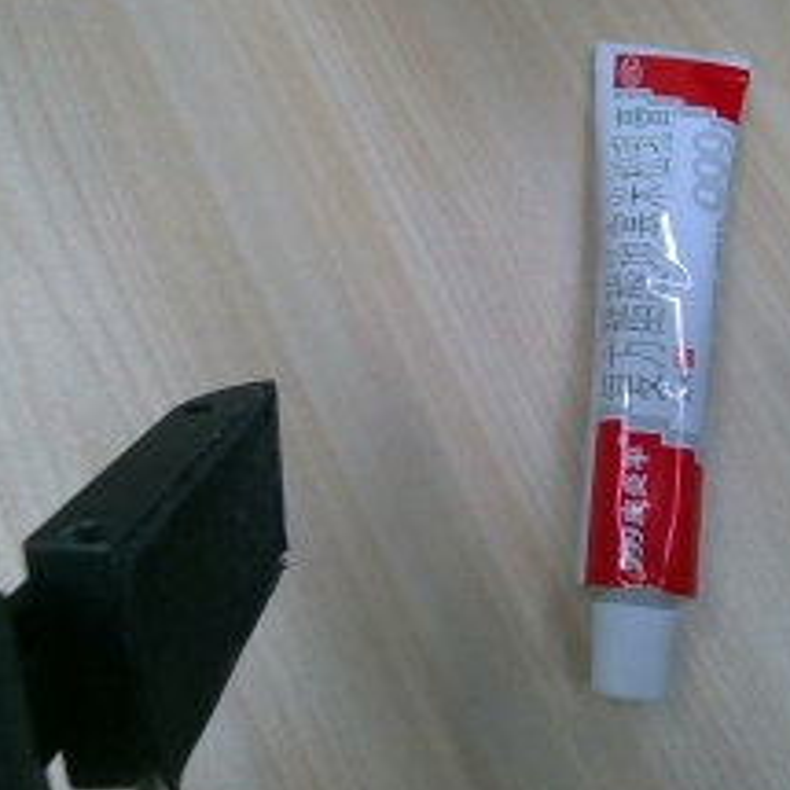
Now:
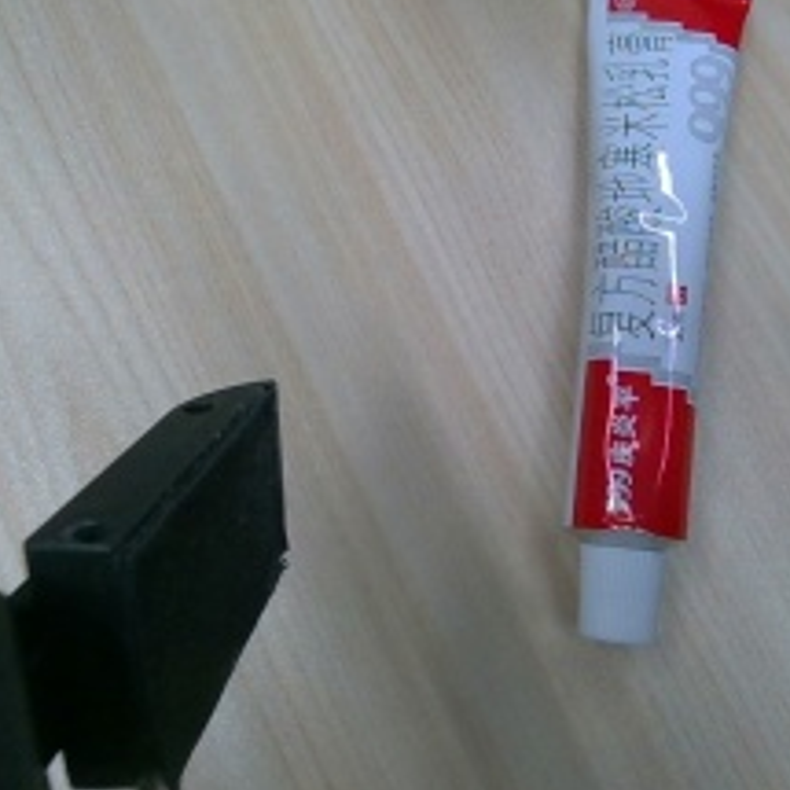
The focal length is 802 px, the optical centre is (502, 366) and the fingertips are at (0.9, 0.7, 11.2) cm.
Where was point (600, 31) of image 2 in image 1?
[607, 105]
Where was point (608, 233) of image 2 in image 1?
[617, 298]
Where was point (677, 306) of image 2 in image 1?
[685, 369]
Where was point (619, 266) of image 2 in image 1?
[628, 330]
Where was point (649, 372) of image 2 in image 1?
[658, 433]
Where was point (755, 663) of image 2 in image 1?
[764, 720]
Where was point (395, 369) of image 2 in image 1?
[394, 392]
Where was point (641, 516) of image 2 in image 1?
[653, 574]
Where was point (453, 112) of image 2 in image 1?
[468, 181]
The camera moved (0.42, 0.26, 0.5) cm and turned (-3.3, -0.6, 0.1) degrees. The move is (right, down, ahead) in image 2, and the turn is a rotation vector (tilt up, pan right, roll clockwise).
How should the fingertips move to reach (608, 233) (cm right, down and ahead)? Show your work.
Match in image 1: (617, 298)
Lens distortion: small
With the camera's turn undone = (617, 298) rotated by (3.3, 0.6, -0.1) degrees = (626, 251)
Shift in x = 626 - 608 = 18 px
Pixels from centre = 626 - 502 = 124 px
Depth = (focal length · move right - pixels from centre · move ahead) / shift = (802 · 0.42 - 124 · 0.5) / 18 = (336.84 - 62) / 18 = 274.84 / 18 = 15.3 cm
Right of the camera = (x - centre x) · depth / focal length = (608 - 502) · 15.3 / 802 = 2.0 cm
Down from the camera = (y - centre y) · depth / focal length = (233 - 366) · 15.3 / 802 = -2.5 cm
Offset = (right, down, depth) - fingertips = (2.0, -2.5, 15.3) - (0.9, 0.7, 11.2) = (1.1, -3.2, 4.1) cm
Is that point where the fingertips would close? no
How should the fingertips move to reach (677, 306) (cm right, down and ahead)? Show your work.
Match in image 1: (685, 369)
Lens distortion: small
With the camera's turn undone = (685, 369) rotated by (3.3, 0.6, -0.1) degrees = (694, 322)
Shift in x = 694 - 677 = 17 px
Pixels from centre = 694 - 502 = 192 px
Depth = (focal length · move right - pixels from centre · move ahead) / shift = (802 · 0.42 - 192 · 0.5) / 17 = (336.84 - 96) / 17 = 240.84 / 17 = 14.2 cm
Right of the camera = (x - centre x) · depth / focal length = (677 - 502) · 14.2 / 802 = 3.1 cm
Down from the camera = (y - centre y) · depth / focal length = (306 - 366) · 14.2 / 802 = -1.1 cm
Offset = (right, down, depth) - fingertips = (3.1, -1.1, 14.2) - (0.9, 0.7, 11.2) = (2.2, -1.8, 3.0) cm
Is that point where the fingertips would close? no
